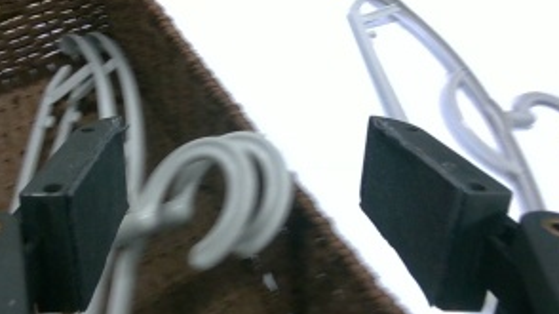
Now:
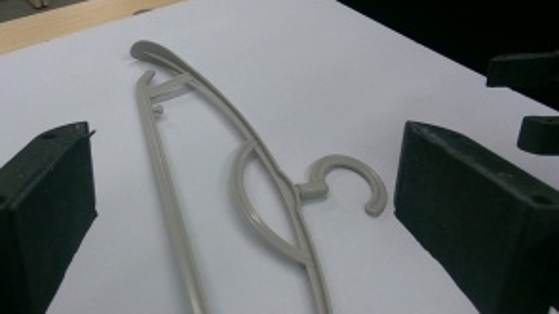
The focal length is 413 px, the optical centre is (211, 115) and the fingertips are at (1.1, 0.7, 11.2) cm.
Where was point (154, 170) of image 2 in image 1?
[377, 83]
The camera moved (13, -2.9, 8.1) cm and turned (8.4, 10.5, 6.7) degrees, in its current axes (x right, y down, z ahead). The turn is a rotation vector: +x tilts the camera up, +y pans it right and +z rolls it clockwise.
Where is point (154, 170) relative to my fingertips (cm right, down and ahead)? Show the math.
In image 1: (377, 83)
Lens distortion: small
With the camera's turn undone = (377, 83) rotated by (-8.4, -10.5, -6.7) degrees = (293, 130)
Parallax in x = 293 − 154 = 139 px
Pixels from centre = 293 − 211 = 82 px
Depth = (focal length × move right − pixels from centre × move ahead) ÷ parallax = (413 × 13 − 82 × 8.1) ÷ 139 = (5369 − 664.2) ÷ 139 = 4704.8 ÷ 139 = 33.8 cm
Right of the camera = (x − centre x) × depth ÷ focal length = (154 − 211) × 33.8 ÷ 413 = -4.7 cm
Down from the camera = (y − centre y) × depth ÷ focal length = (170 − 115) × 33.8 ÷ 413 = 4.5 cm
Offset = (right, down, depth) − fingertips = (-4.7, 4.5, 33.8) − (1.1, 0.7, 11.2) = (-5.8, 3.8, 22.6) cm
Is that point where the fingertips would close? no
